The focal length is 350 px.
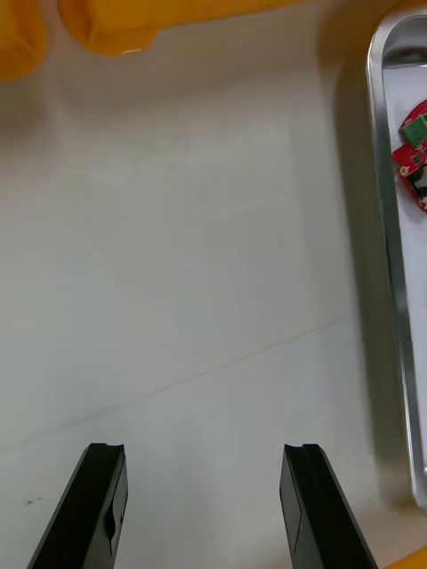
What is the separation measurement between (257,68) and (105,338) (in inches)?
7.49

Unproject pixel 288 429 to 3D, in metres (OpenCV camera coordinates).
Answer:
(0.058, 0.102, 0.245)

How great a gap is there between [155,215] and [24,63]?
10.0cm

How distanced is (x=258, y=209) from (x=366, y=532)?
0.861ft

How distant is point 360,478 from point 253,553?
9.5cm

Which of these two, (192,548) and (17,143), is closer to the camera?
(17,143)

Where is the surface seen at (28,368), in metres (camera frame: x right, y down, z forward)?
(-0.104, 0.049, 0.203)

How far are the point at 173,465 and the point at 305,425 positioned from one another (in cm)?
9.5

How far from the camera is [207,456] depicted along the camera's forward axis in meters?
0.23

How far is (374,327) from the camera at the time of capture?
25.2 centimetres

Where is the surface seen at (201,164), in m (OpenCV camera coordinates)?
(-0.003, -0.073, 0.212)

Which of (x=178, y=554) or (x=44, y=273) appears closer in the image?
(x=44, y=273)

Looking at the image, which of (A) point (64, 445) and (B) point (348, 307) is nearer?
(A) point (64, 445)

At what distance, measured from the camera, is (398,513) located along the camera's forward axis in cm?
27.7

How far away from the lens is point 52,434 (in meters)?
0.21

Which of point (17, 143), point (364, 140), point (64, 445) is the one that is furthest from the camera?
point (364, 140)

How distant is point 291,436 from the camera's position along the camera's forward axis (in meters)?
0.25

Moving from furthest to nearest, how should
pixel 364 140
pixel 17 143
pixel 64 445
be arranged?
1. pixel 364 140
2. pixel 64 445
3. pixel 17 143

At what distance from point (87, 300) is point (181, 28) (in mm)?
169

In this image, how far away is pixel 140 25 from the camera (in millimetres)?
189

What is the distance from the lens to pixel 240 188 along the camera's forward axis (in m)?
0.22

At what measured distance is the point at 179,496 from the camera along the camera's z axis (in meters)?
0.23

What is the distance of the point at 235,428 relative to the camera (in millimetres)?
236
